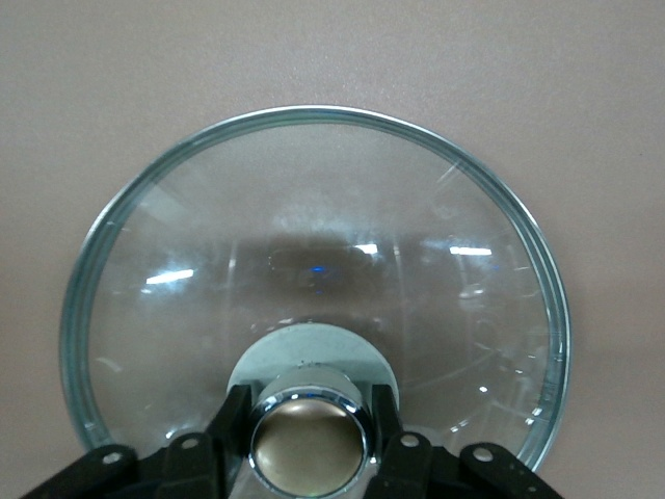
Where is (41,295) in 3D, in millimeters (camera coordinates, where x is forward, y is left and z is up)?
(190, 141, -20)

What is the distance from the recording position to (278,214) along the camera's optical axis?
19.0 cm

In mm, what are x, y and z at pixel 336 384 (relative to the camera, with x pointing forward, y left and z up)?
(145, 0, -47)

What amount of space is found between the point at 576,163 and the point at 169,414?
0.762ft

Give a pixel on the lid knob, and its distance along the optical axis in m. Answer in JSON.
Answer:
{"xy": [309, 442], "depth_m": 0.138}

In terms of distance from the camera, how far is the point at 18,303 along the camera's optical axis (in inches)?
7.52

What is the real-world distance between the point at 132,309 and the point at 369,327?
117 millimetres

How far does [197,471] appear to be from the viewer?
0.097 metres

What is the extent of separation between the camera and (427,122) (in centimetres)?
17.9

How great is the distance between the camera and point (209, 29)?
0.567 ft

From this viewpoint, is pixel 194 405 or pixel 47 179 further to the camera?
pixel 194 405

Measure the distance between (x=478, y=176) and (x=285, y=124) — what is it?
91 millimetres

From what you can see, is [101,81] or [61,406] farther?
[61,406]

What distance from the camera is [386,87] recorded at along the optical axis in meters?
0.176

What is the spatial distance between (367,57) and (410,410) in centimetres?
16.9

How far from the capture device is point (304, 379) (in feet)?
0.476

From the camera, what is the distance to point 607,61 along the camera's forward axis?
17.5 centimetres

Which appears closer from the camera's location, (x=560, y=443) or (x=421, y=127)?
(x=421, y=127)
